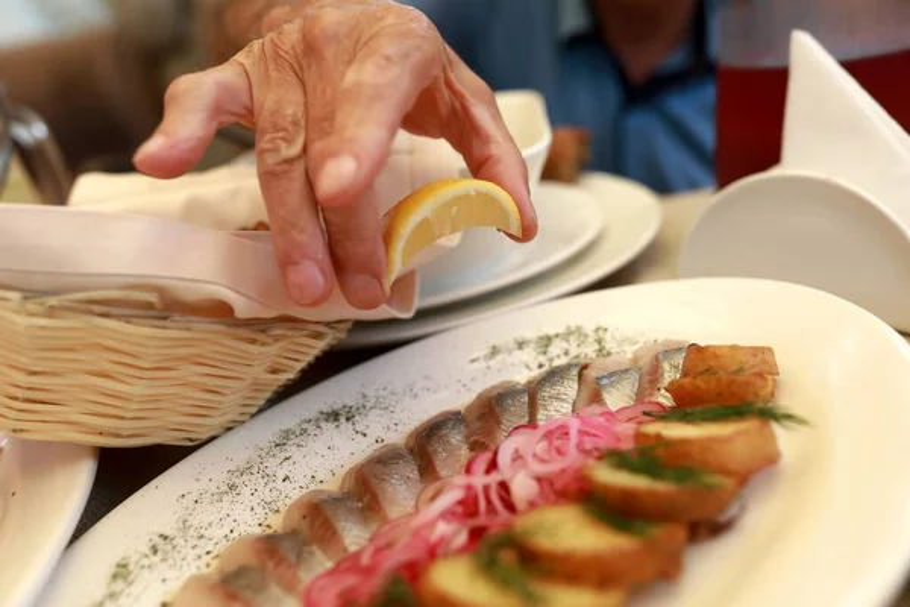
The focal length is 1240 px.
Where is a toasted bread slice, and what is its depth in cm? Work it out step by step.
Pixel: (596, 548)
Endpoints: (514, 536), (681, 559)
Span in pixels = sqrt((681 - 514)^2 + (559 - 536)^2) = 169 px
Actual span ≈ 4.7 cm
Distance from the camera = focal length * actual span / span in pixels = 1240 * 4.7 / 169 = 34.5 cm
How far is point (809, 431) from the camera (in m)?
0.397
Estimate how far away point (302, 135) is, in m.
0.428
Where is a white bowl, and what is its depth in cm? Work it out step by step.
Pixel: (534, 155)
Endpoints: (451, 275), (537, 93)
Span in pixels = sqrt((537 - 451)^2 + (275 - 93)^2) = 201 px
Actual span ≈ 9.5 cm
Distance from the camera = focal length * actual span / span in pixels = 1240 * 9.5 / 201 = 58.6 cm
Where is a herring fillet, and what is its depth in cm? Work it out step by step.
Pixel: (414, 469)
Endpoints: (173, 606), (683, 342)
Span in pixels = sqrt((683 - 173)^2 + (606 - 342)^2) = 574 px
Actual span ≈ 19.3 cm
Distance from the camera = focal length * actual span / span in pixels = 1240 * 19.3 / 574 = 41.7 cm
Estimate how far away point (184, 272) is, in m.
0.437
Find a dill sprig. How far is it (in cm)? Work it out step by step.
Pixel: (730, 413)
Endpoints: (645, 413), (807, 422)
Span in pixels = sqrt((807 - 645)^2 + (422 - 413)^2) = 162 px
Actual span ≈ 5.2 cm
Distance from the camera = focal length * actual span / span in pixels = 1240 * 5.2 / 162 = 39.8 cm
